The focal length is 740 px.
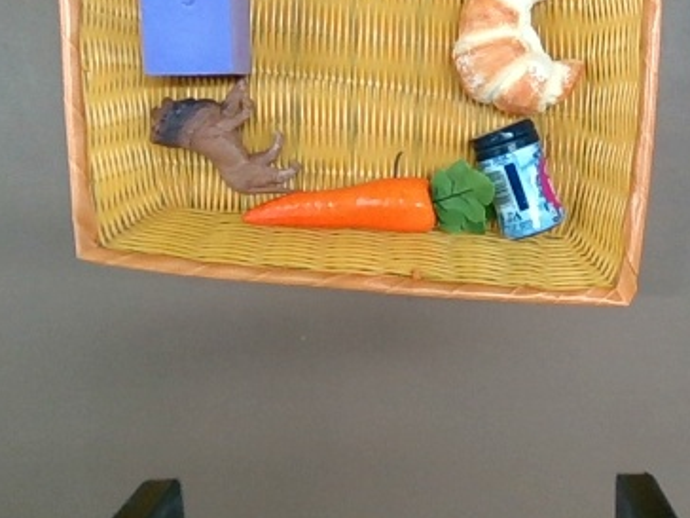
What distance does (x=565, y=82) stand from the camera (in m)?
0.496

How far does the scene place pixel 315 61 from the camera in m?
0.551

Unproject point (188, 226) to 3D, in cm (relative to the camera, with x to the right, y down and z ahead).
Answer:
(-11.4, -2.5, 56.7)

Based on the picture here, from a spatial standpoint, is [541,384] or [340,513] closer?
[541,384]

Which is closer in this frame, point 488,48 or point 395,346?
point 488,48

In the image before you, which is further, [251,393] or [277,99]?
[251,393]

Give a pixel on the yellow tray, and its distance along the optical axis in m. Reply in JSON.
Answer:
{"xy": [649, 84], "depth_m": 0.458}

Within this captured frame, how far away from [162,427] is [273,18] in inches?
13.43

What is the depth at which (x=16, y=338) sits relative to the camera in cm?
63.8

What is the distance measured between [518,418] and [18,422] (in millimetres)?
411

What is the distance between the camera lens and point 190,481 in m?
0.640

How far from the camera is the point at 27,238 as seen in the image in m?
0.619

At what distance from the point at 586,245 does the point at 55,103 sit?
41.9 cm

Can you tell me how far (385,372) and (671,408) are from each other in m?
0.232

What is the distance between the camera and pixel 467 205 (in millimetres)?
520

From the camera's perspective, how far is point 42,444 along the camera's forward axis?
65.4 cm

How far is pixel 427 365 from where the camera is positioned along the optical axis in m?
0.589

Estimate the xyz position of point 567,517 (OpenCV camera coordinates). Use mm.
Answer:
(184, 213, 596)
